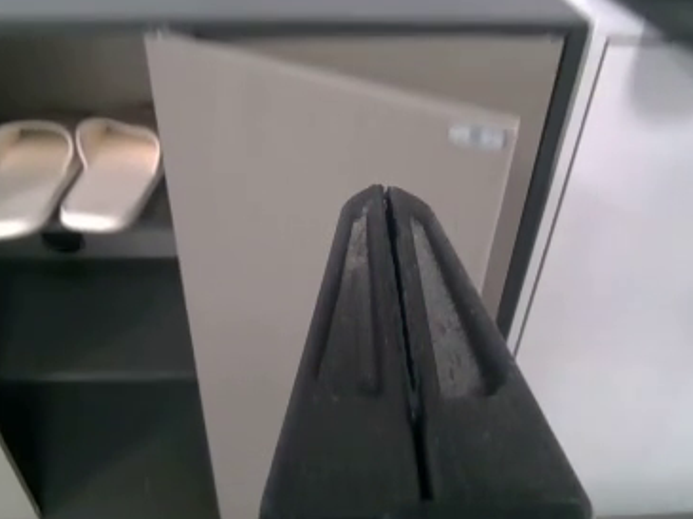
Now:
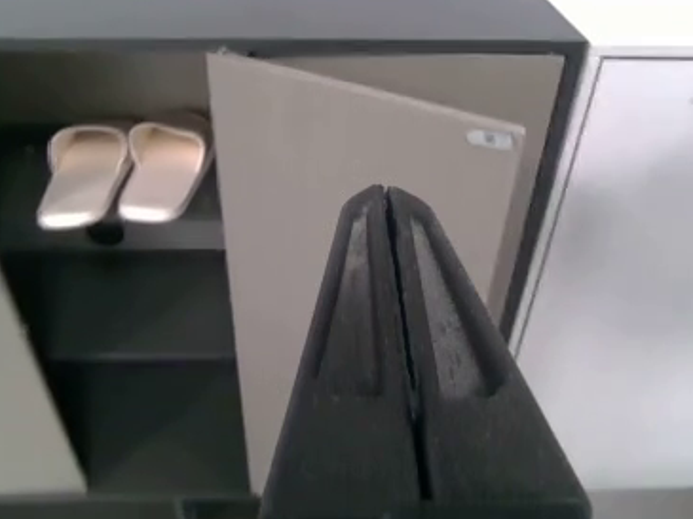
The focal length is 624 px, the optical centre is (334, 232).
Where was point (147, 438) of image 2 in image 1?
[108, 463]
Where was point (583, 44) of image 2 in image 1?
[585, 27]
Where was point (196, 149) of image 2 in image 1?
[152, 148]
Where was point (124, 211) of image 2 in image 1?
[66, 219]
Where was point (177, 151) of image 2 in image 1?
[131, 151]
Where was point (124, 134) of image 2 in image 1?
[70, 131]
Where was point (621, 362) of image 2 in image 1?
[624, 382]
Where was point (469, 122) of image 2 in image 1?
[452, 117]
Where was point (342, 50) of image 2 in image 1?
[305, 31]
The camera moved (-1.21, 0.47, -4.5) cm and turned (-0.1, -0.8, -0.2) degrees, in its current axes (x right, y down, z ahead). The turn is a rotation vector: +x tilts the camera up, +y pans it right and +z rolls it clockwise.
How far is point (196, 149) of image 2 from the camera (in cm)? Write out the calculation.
Same point in image 1: (152, 148)
Lens distortion: small
Corrected for the turn = (152, 148) rotated by (0.1, 0.8, 0.2) degrees = (162, 147)
Parallax in x = 162 − 196 = -34 px
Pixels from centre = 162 − 334 = -172 px
Depth = (focal length × move right − pixels from centre × move ahead) / parallax = (624 × (-1.21) − (-172) × (-4.5)) / (-34) = (-755.04 − 774) / (-34) = -1529.04 / (-34) = 45.0 cm
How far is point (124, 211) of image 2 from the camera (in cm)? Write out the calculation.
Same point in image 1: (66, 219)
Lens distortion: small
Corrected for the turn = (66, 219) rotated by (0.1, 0.8, 0.2) degrees = (76, 217)
Parallax in x = 76 − 124 = -48 px
Pixels from centre = 76 − 334 = -258 px
Depth = (focal length × move right − pixels from centre × move ahead) / parallax = (624 × (-1.21) − (-258) × (-4.5)) / (-48) = (-755.04 − 1161) / (-48) = -1916.04 / (-48) = 39.9 cm
